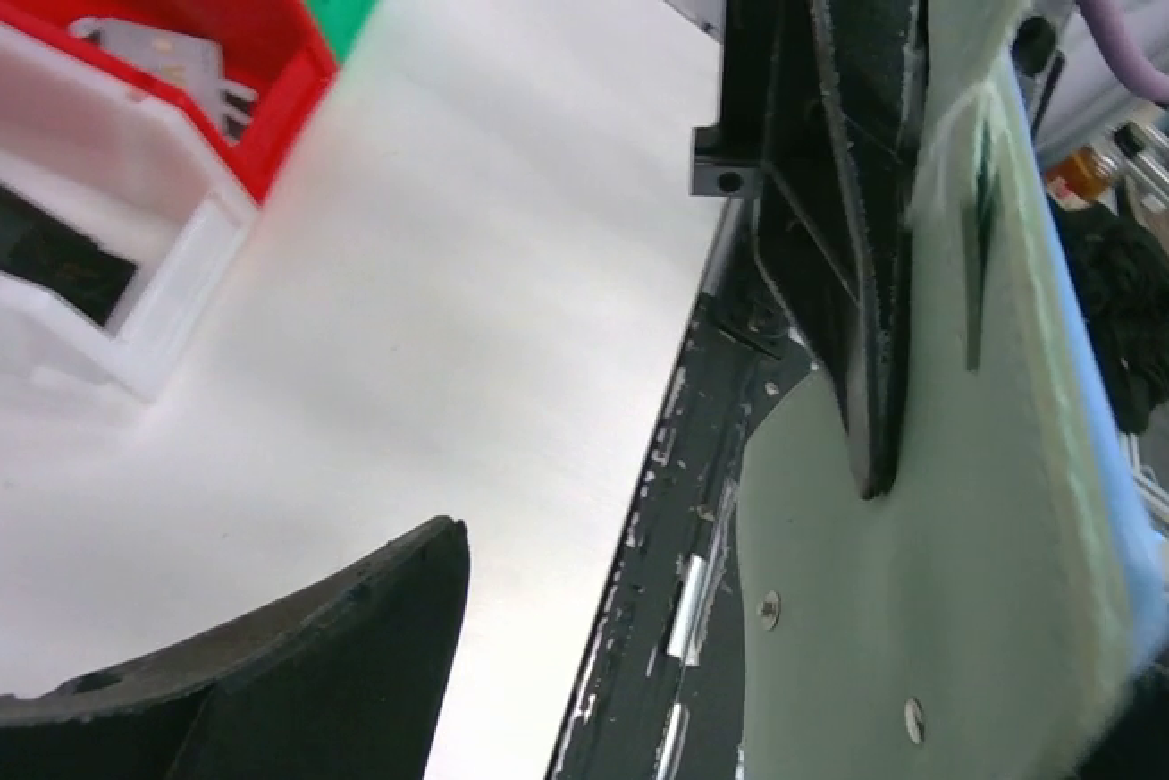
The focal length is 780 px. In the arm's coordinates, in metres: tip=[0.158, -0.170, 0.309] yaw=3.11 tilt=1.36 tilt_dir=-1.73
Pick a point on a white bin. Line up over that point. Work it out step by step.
White bin: at (92, 147)
Spot straight below the gripper: (394, 696)
Gap right in the picture: about -0.186 m
Gap up in the picture: about 0.239 m
Picture right, in the arm's axes = (cos(yaw), sin(yaw)) = (cos(3.11), sin(3.11)) = (-1.000, 0.032)
Picture up, in the arm's axes = (-sin(yaw), cos(yaw)) = (-0.032, -1.000)
Move = gap right * picture right + gap up * picture up = -0.186 * (-1.000, 0.032) + 0.239 * (-0.032, -1.000) = (0.178, -0.245) m
New position = tip + move = (0.158, -0.170) + (0.178, -0.245) = (0.336, -0.415) m
Length of the move = sqrt(0.178^2 + (-0.245)^2) = 0.303 m
Lined up to begin with (within 0.02 m)? 0.303 >= 0.02, so no
